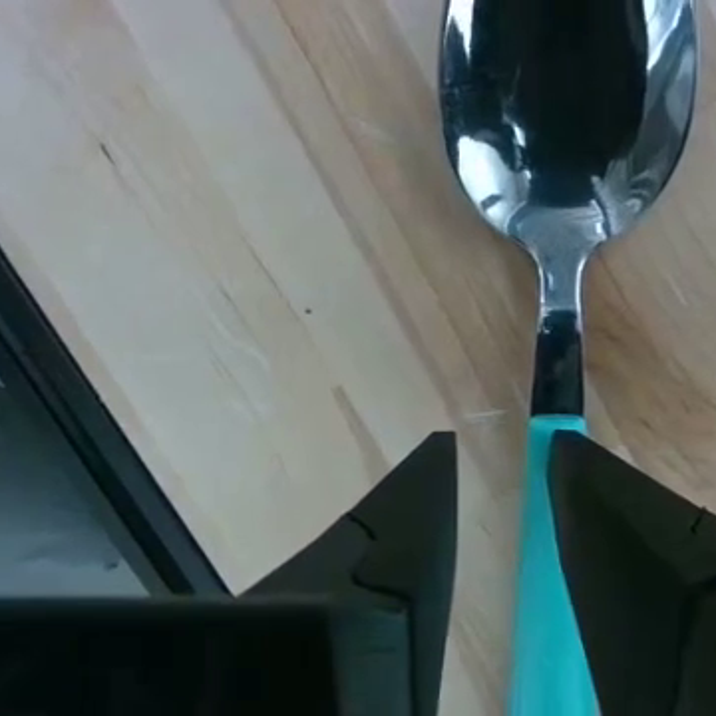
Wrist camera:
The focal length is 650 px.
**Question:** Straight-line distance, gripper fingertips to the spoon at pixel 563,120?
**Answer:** 57 millimetres

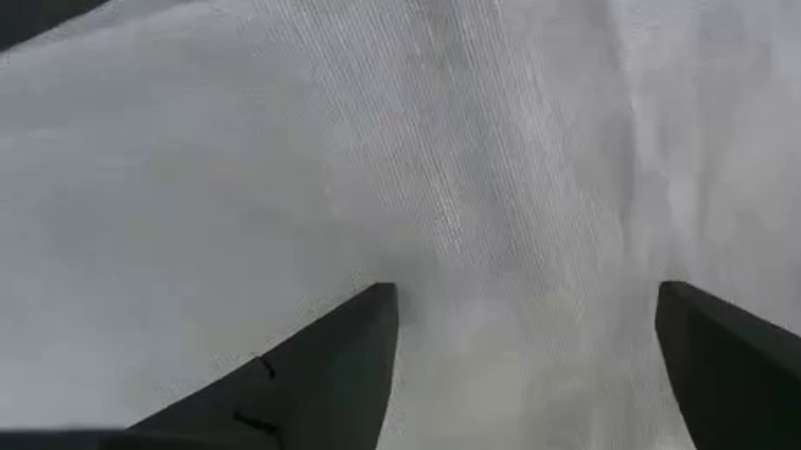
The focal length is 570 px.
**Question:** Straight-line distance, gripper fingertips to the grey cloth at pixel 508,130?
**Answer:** 36 millimetres

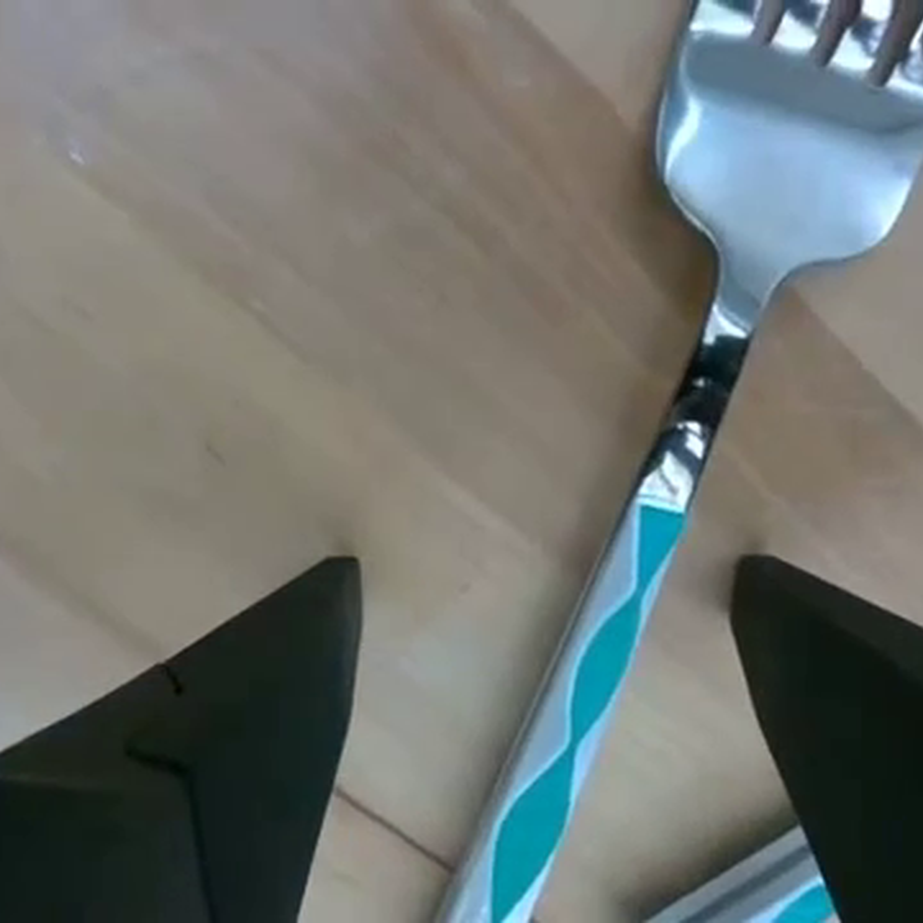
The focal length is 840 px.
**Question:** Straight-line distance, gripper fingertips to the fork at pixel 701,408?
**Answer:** 32 millimetres

